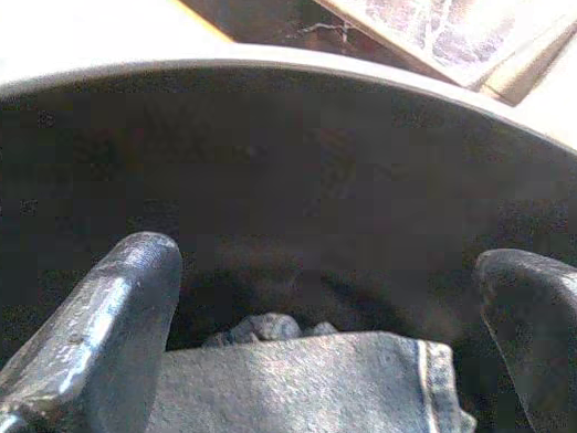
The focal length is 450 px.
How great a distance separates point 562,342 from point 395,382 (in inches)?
7.14

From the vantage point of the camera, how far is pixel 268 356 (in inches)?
9.33

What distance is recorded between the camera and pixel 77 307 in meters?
0.06

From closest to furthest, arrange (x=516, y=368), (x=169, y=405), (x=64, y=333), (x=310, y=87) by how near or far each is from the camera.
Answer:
(x=64, y=333), (x=516, y=368), (x=310, y=87), (x=169, y=405)

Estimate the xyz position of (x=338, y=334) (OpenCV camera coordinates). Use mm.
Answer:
(29, 67, 254)

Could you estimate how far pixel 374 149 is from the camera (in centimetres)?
17.5

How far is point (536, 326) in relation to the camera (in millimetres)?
79

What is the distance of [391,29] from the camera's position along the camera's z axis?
1.114ft

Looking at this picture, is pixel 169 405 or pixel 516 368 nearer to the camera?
pixel 516 368

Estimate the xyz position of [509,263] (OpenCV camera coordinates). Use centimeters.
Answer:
(4.4, 0.9, 8.9)

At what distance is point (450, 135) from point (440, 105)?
0.01m

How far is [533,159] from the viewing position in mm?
164

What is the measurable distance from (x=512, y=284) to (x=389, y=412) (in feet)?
0.57

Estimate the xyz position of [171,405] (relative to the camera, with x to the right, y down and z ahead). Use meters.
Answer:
(-0.057, 0.093, 0.220)

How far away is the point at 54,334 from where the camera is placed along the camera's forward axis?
6.0 centimetres

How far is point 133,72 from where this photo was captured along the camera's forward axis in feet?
0.39

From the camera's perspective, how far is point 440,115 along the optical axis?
161mm

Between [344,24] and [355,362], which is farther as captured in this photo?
[344,24]

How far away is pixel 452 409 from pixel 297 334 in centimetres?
9.0

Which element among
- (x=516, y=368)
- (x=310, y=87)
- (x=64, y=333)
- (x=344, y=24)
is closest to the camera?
(x=64, y=333)

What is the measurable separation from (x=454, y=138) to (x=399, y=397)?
143 millimetres

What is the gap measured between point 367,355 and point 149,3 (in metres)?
0.42
